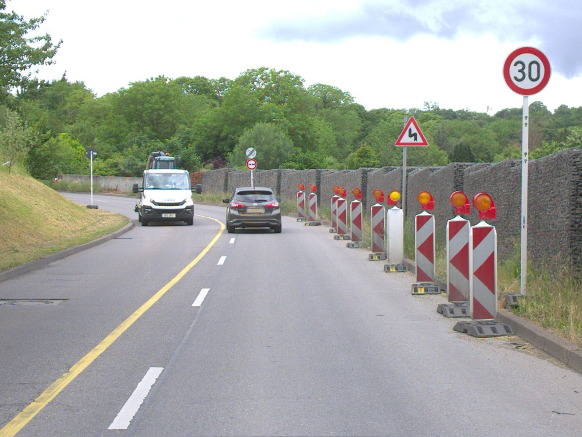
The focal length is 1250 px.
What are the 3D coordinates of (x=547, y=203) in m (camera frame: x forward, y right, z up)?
(17.65, 3.64, 0.21)

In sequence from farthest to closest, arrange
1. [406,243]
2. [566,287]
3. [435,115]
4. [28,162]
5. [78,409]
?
1. [28,162]
2. [435,115]
3. [406,243]
4. [566,287]
5. [78,409]

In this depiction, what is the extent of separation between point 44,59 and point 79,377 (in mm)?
17022

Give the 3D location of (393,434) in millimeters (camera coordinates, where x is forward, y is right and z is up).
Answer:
(8244, 674, -1415)

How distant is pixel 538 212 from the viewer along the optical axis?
60.0ft

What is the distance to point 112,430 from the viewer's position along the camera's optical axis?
27.1 ft

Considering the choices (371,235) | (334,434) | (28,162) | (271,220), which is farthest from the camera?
(28,162)

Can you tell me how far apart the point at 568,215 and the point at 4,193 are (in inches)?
982

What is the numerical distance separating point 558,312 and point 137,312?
18.7 ft

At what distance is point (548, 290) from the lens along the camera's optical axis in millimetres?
14018

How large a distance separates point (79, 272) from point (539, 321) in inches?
488

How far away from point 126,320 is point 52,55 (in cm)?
1230

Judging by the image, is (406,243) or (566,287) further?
(406,243)

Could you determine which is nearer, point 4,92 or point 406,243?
point 406,243

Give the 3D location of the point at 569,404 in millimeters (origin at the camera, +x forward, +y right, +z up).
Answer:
(9421, 2108, -1394)

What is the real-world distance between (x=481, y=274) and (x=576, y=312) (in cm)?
225

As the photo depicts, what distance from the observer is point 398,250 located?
23.8 meters

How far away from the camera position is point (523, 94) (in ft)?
48.8

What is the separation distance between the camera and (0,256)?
2603cm

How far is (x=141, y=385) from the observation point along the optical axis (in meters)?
10.2

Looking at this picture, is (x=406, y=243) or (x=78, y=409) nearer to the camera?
(x=78, y=409)

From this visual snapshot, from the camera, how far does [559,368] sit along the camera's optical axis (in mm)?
11287

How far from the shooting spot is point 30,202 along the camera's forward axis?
39135 mm
